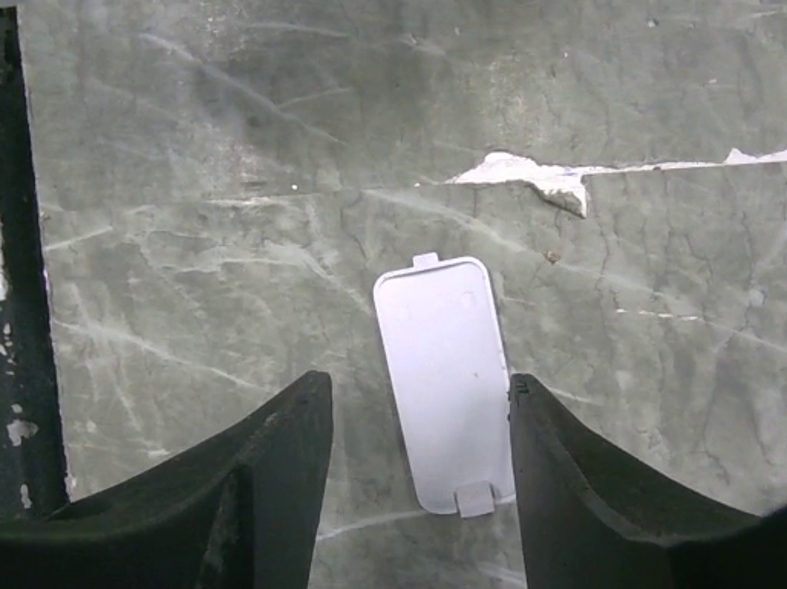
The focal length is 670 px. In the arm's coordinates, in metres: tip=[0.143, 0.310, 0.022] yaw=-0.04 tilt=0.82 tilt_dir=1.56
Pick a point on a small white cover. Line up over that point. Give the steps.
Small white cover: pixel (437, 312)
Going straight down, the gripper lands at: (420, 379)
Gap right in the picture: about 0.004 m
Gap up in the picture: about 0.016 m
Picture right, in the arm's axes = (cos(yaw), sin(yaw)) = (cos(-0.04), sin(-0.04)) = (0.999, -0.040)
Picture up, in the arm's axes = (-sin(yaw), cos(yaw)) = (0.040, 0.999)
Move = gap right * picture right + gap up * picture up = 0.004 * (0.999, -0.040) + 0.016 * (0.040, 0.999) = (0.005, 0.016) m
Goal = tip + move = (0.143, 0.310) + (0.005, 0.016) = (0.148, 0.326) m
Distance to move = sqrt(0.005^2 + 0.016^2) = 0.017 m
Lined up to begin with (within 0.02 m)? 0.017 < 0.02, so yes
